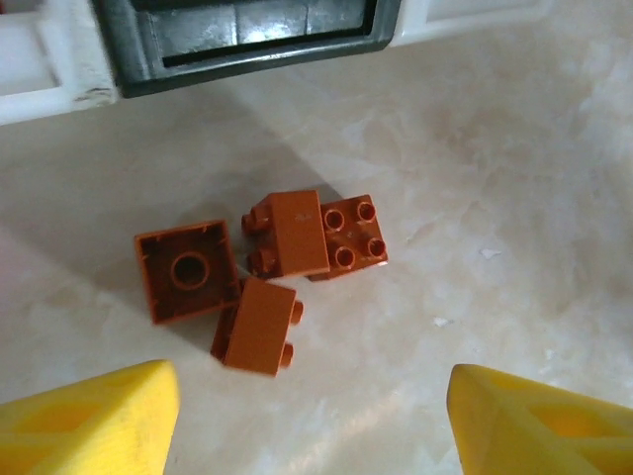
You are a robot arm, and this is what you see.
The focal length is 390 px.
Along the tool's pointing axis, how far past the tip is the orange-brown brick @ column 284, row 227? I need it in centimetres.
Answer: About 6 cm.
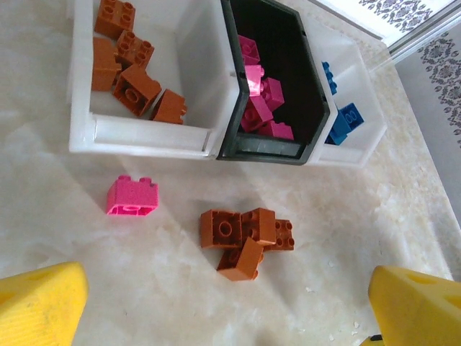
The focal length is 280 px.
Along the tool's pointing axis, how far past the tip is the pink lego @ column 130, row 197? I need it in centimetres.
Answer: About 11 cm.
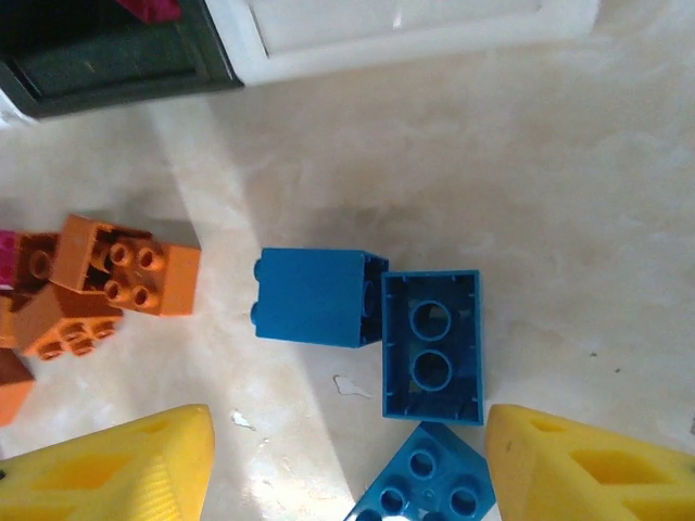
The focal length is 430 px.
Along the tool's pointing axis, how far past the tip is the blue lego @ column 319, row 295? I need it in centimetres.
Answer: About 5 cm.
